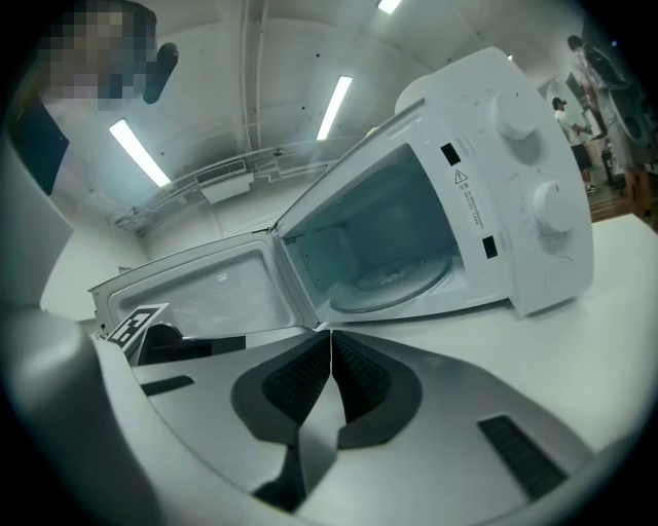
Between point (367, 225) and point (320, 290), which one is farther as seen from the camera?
point (367, 225)

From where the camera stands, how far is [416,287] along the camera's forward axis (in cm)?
19.6

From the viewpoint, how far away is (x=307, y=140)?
115.88 inches

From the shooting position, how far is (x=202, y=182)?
222.8 cm

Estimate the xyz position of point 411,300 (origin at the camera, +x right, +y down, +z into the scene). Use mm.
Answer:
(107, 53, 186)

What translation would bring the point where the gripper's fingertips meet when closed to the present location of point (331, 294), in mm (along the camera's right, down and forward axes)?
(10, 30, 262)

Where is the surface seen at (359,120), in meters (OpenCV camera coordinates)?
(0.669, -3.196, 2.817)

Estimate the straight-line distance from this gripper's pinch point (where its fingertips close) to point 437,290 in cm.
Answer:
15.6

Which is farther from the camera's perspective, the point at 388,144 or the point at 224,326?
the point at 224,326

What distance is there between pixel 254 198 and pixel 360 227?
3.451 meters

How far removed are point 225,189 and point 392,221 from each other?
3.440 m

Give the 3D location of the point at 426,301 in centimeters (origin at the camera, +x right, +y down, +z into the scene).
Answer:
(12.1, 5.3, 17.4)

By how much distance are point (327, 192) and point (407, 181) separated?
0.253m

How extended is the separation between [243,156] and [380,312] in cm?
340.7

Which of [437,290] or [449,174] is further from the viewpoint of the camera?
[437,290]

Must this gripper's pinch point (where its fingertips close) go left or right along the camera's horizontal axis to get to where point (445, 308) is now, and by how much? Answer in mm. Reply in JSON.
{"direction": "right", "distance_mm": 149}

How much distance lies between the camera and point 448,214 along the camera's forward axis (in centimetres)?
13.4

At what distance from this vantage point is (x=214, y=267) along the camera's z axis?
0.735ft

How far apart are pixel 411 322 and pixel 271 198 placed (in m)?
3.696

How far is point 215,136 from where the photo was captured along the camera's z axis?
5.928 ft

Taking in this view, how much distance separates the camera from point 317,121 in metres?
2.569

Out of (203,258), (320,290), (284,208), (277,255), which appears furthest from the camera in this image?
(284,208)

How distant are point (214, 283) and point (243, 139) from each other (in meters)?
3.262

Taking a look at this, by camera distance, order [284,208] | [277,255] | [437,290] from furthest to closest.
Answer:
[284,208]
[277,255]
[437,290]

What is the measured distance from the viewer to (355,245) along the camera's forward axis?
1.643 ft

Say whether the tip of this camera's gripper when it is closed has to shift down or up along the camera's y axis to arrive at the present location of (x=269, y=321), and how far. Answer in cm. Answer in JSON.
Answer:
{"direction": "down", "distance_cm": 6.2}

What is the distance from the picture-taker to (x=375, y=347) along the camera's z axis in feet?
0.252
